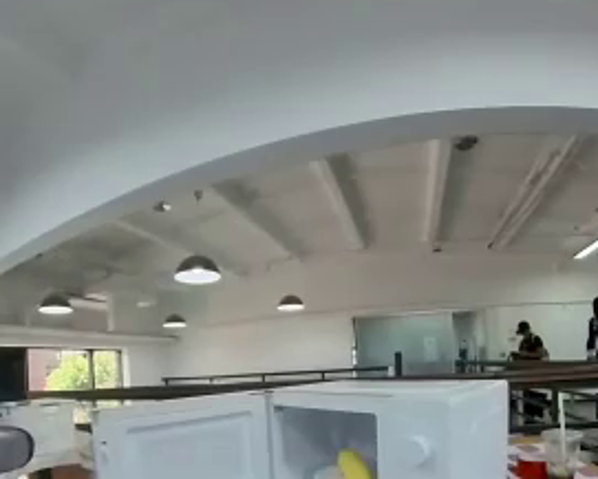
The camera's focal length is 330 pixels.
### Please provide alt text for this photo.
An open white appliance with a yellow item inside stands in a large room with hanging dome lamps.

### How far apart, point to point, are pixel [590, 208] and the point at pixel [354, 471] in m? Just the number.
5.68

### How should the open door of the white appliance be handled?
Hold the door by its edge and swing it gently on its hinge without forcing it.

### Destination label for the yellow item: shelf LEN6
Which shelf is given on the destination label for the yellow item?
Shelf LEN6

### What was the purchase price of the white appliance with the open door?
The photo cannot show its price.

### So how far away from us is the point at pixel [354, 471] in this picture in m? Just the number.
0.54

